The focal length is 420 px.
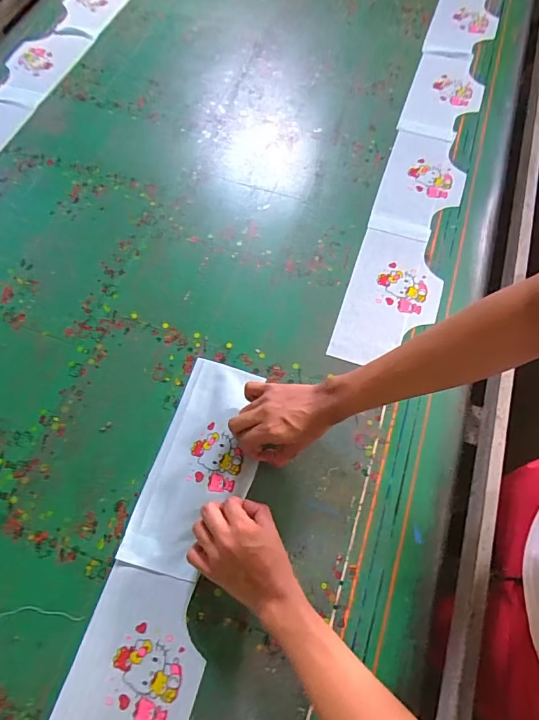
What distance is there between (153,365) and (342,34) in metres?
0.984

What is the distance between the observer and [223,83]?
3.291ft

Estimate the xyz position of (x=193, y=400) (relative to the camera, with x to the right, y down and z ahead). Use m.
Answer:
(-0.118, 0.063, 0.639)

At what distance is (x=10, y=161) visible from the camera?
899 mm

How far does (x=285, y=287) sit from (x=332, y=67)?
2.175 ft

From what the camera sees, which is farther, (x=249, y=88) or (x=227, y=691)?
(x=249, y=88)

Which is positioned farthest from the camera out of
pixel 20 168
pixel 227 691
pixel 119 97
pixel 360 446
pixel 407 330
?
pixel 119 97

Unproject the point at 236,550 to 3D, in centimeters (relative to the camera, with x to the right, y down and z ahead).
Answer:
(-3.9, 21.9, 46.8)

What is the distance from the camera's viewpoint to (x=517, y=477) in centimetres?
66.4

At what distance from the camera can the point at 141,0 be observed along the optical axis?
1.175 meters

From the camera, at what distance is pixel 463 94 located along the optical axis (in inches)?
38.00

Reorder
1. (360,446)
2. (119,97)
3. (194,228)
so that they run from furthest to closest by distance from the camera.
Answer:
1. (119,97)
2. (194,228)
3. (360,446)

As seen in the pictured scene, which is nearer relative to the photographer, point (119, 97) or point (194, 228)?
point (194, 228)

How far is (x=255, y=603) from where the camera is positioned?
18.28 inches

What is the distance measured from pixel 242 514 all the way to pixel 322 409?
0.166 metres

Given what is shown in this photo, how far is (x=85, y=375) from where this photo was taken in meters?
0.657

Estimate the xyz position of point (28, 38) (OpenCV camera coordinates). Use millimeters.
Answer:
(-634, -840, 1119)

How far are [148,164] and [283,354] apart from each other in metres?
0.506

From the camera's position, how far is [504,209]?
32.79 inches

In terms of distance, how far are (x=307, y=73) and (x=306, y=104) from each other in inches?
4.30

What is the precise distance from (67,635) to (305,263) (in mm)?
662

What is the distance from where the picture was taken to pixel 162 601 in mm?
519

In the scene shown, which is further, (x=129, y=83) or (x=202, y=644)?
(x=129, y=83)
